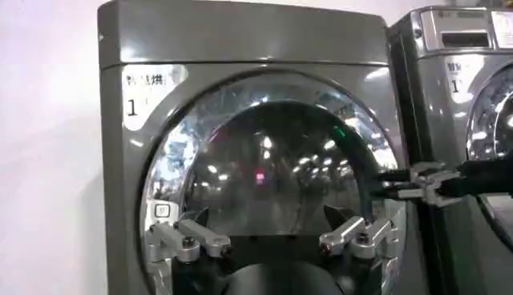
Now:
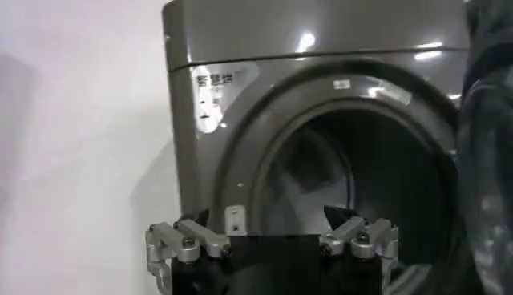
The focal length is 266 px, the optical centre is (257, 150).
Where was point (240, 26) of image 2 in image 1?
[172, 30]
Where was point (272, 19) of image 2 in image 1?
[204, 27]
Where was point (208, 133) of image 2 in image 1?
[135, 131]
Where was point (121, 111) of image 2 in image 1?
[72, 110]
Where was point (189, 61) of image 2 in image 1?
[121, 60]
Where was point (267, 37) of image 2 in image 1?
[198, 43]
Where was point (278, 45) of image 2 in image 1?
[208, 51]
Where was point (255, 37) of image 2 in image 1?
[186, 42]
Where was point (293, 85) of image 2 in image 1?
[221, 89]
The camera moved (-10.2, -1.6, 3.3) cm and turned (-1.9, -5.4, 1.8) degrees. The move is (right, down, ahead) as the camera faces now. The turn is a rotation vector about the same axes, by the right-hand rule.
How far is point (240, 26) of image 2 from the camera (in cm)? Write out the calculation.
In image 1: (172, 30)
Lens distortion: small
With the camera's turn undone = (172, 30) rotated by (1.9, 5.4, -1.8) degrees = (194, 25)
Shift in x = 194 - 240 = -46 px
Pixels from centre = 194 - 257 = -63 px
Depth = (focal length × move right - pixels from centre × move ahead) / shift = (266 × (-10.2) - (-63) × 3.3) / (-46) = (-2713.2 - (-207.9)) / (-46) = -2505.3 / (-46) = 54.5 cm
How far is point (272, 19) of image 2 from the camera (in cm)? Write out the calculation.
In image 1: (204, 27)
Lens distortion: small
With the camera's turn undone = (204, 27) rotated by (1.9, 5.4, -1.8) degrees = (225, 19)
Shift in x = 225 - 272 = -47 px
Pixels from centre = 225 - 257 = -32 px
Depth = (focal length × move right - pixels from centre × move ahead) / shift = (266 × (-10.2) - (-32) × 3.3) / (-47) = (-2713.2 - (-105.6)) / (-47) = -2607.6 / (-47) = 55.5 cm
